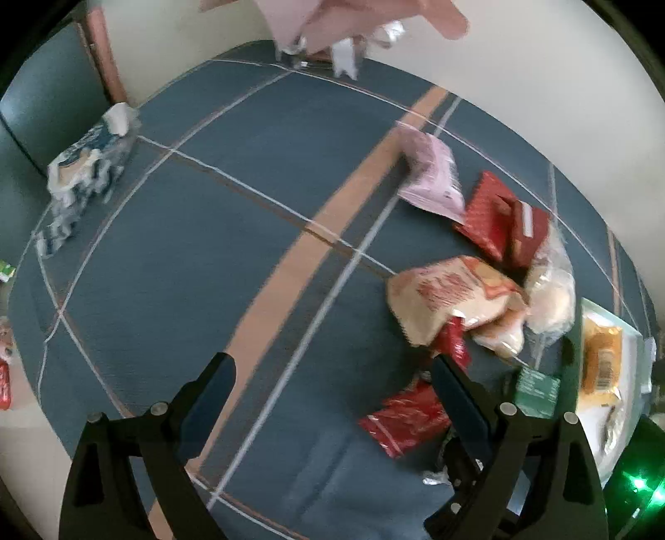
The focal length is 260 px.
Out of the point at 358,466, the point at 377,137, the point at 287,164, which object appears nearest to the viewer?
the point at 358,466

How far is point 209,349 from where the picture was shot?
15.6 cm

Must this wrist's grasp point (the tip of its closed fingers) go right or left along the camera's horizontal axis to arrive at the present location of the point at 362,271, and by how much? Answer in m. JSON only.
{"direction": "right", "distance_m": 0.023}

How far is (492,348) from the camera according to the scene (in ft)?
0.514

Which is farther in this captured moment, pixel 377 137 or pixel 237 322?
pixel 377 137

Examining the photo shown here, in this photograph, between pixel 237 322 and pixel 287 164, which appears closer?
pixel 237 322

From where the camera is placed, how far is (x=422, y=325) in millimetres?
142

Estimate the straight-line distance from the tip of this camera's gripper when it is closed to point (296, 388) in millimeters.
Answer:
45

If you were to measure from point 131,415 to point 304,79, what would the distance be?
43.2 cm

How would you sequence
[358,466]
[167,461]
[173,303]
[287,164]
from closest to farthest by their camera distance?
[167,461]
[358,466]
[173,303]
[287,164]

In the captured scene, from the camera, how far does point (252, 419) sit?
0.144m

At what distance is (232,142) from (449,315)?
0.252 meters

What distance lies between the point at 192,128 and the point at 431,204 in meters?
0.278

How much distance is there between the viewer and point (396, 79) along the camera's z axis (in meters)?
0.296

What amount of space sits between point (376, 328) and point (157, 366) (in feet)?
0.531

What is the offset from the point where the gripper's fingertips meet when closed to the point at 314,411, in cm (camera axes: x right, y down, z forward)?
(-1.1, 4.6, 2.0)

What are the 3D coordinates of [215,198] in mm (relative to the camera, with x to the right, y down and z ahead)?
(-101, -76, 195)

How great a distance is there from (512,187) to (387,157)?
0.168 metres

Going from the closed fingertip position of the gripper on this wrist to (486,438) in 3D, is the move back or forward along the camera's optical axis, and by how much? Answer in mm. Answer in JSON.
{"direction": "back", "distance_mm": 74}

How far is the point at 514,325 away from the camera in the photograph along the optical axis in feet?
0.468

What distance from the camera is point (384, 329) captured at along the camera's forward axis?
0.564ft

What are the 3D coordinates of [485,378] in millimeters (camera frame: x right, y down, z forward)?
(122, 74, 165)

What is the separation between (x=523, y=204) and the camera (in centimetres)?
18.0

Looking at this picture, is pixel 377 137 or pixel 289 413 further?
pixel 377 137

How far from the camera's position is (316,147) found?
22.3 cm

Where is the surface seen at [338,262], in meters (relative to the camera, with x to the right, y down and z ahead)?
(0.005, -0.017, 0.185)

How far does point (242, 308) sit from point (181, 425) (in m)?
0.115
